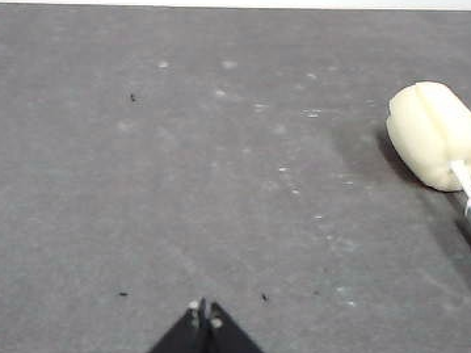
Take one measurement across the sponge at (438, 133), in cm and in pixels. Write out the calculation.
True size ≈ 5.3 cm
Opposite edges: (404, 161), (468, 109)
Size in the image = √((468 − 404)² + (161 − 109)²) = 82 px
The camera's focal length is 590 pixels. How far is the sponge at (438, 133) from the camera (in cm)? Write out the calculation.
Depth = focal length × true size ÷ size in the image = 590 × 5.3 ÷ 82 = 38.1 cm
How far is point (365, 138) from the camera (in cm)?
46.6
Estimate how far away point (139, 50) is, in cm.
60.5
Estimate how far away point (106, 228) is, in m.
0.352
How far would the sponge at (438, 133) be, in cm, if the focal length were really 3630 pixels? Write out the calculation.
Depth = focal length × true size ÷ size in the image = 3630 × 5.3 ÷ 82 = 234.6 cm
